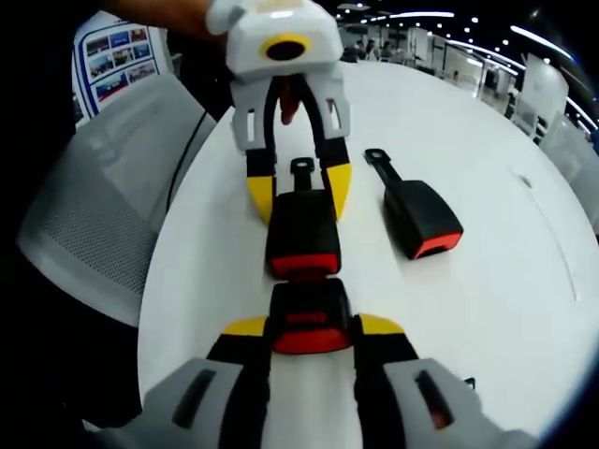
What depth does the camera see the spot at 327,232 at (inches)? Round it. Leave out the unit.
5
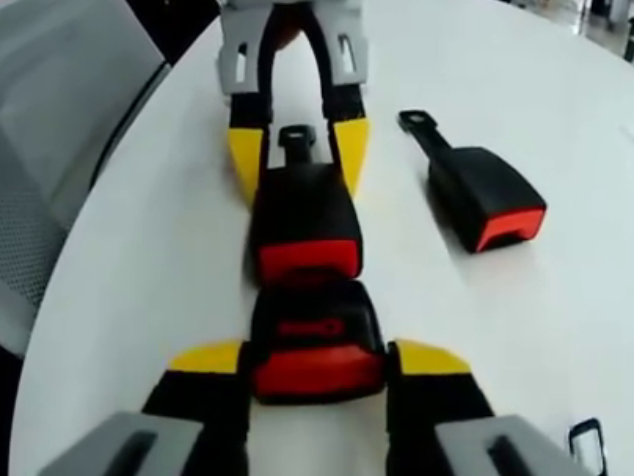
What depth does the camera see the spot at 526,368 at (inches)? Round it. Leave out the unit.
5
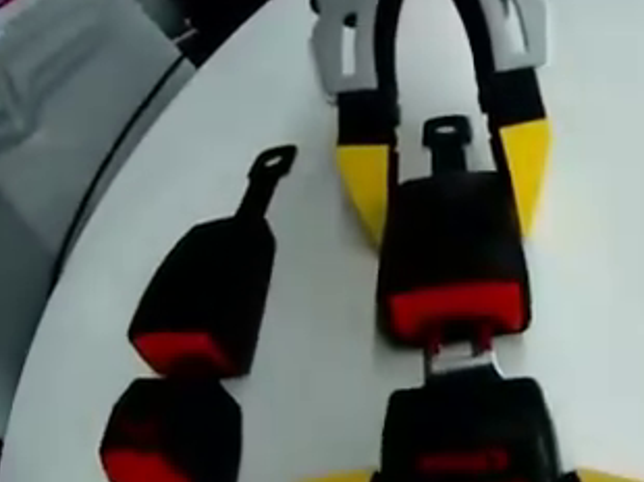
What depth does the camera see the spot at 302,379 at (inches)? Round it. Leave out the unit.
6
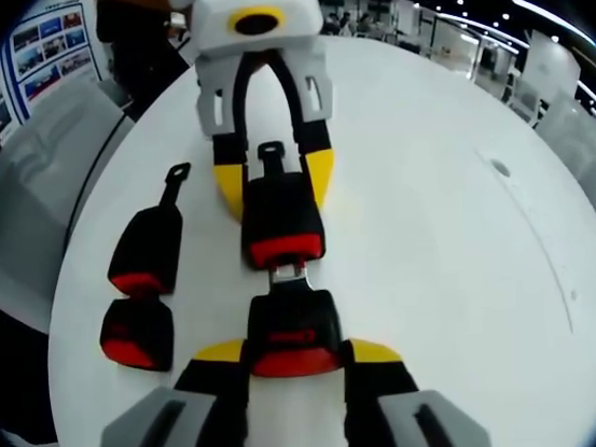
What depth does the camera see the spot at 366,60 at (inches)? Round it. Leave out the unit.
22
